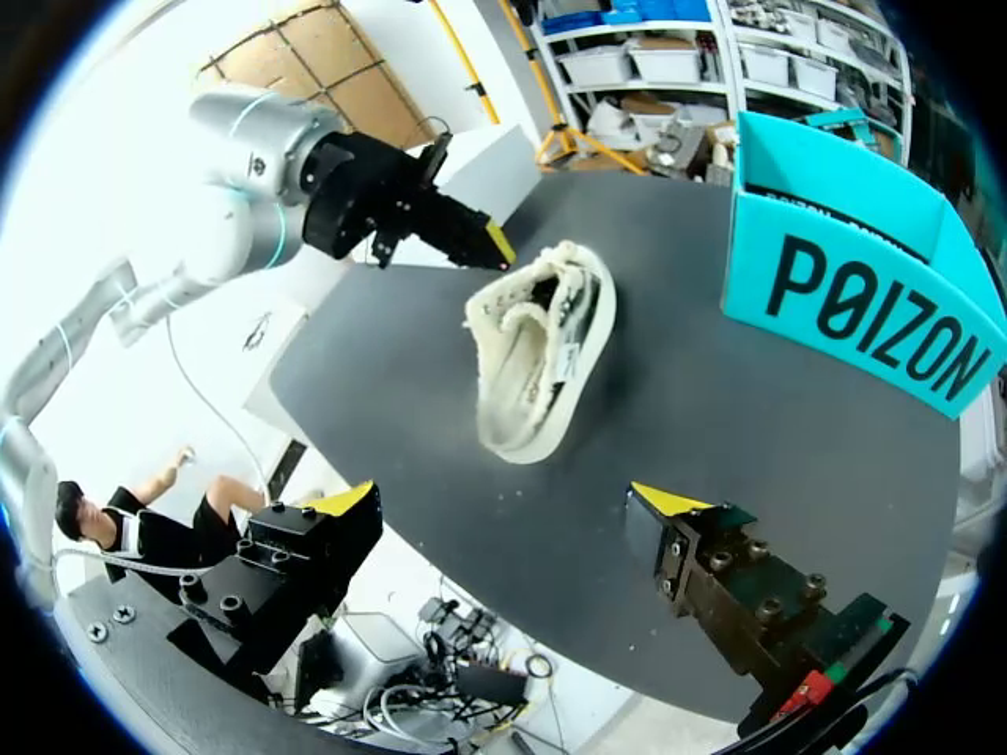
(1) will need to grip the sneaker at <540, 323>, how wide is it
Solution: Just about 4.9 in.
(2) I want to know how far the sneaker at <540, 323> is from the camera.
Solution: Depth: 11.8 in.
